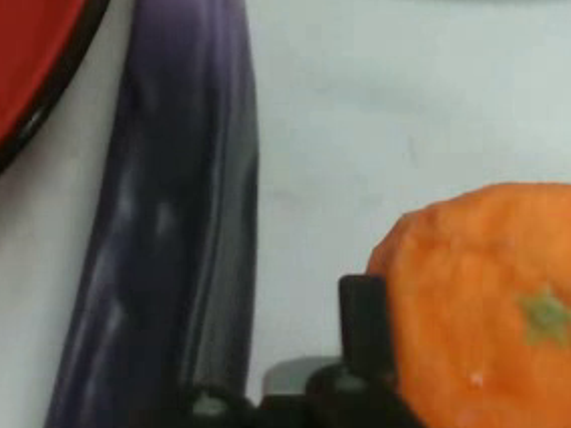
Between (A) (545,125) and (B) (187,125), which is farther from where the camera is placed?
(A) (545,125)

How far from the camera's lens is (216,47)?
0.887 feet

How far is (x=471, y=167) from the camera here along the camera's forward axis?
290 millimetres

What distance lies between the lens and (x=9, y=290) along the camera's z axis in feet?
0.987

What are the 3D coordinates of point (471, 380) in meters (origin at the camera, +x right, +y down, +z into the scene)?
(0.025, 0.022, 0.165)

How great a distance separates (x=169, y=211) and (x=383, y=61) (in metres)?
0.073

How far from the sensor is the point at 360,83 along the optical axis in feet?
0.982

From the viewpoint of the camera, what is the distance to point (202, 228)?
0.259 metres

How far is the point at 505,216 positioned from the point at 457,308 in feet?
0.060

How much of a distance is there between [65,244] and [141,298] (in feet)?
0.166

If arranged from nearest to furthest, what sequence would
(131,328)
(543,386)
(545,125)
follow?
(543,386)
(131,328)
(545,125)

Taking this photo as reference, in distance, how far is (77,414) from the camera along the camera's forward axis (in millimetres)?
259

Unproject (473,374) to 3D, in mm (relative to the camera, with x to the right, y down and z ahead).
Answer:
(25, 22, 166)

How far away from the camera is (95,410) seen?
10.12 inches

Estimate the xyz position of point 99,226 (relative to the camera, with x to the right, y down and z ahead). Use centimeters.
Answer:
(-4.0, 0.3, 26.7)

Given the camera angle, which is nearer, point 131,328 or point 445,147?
point 131,328

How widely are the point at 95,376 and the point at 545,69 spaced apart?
0.422 ft

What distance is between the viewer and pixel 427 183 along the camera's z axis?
0.291 meters

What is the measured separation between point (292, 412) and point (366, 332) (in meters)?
0.019

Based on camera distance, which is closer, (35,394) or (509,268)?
(509,268)

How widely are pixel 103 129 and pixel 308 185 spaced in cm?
5.5

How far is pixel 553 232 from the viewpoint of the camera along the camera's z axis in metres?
0.178

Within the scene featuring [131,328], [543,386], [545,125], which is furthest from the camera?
[545,125]
